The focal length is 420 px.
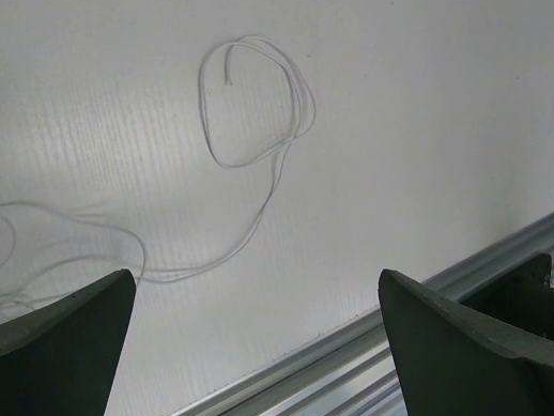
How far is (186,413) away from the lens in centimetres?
29.0

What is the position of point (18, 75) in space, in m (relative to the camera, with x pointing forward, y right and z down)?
(0.208, -0.130, -0.067)

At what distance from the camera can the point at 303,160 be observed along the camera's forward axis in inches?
12.59

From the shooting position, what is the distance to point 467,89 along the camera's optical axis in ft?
1.397

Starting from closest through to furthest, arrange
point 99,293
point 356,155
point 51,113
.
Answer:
1. point 99,293
2. point 51,113
3. point 356,155

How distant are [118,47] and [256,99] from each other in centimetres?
9.4

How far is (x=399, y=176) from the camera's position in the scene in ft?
1.264

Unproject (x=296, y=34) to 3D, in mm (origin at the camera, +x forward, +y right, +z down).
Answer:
(302, 14, -122)

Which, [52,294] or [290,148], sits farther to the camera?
[290,148]

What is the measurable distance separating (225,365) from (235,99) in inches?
7.45

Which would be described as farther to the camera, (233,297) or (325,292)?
(325,292)

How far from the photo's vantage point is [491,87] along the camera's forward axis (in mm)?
449

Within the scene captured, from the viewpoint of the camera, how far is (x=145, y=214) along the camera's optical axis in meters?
0.255

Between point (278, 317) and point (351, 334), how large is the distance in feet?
0.300

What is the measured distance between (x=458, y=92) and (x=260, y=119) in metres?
0.230

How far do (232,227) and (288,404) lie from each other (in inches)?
6.52

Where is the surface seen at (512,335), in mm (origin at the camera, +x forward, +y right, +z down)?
(88, 49, 27)

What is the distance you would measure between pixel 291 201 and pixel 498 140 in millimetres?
287

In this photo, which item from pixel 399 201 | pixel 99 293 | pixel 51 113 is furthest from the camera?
pixel 399 201

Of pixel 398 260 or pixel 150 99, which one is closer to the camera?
pixel 150 99

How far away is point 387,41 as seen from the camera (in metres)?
0.354

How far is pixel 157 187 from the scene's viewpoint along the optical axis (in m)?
0.257

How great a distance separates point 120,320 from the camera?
132 millimetres
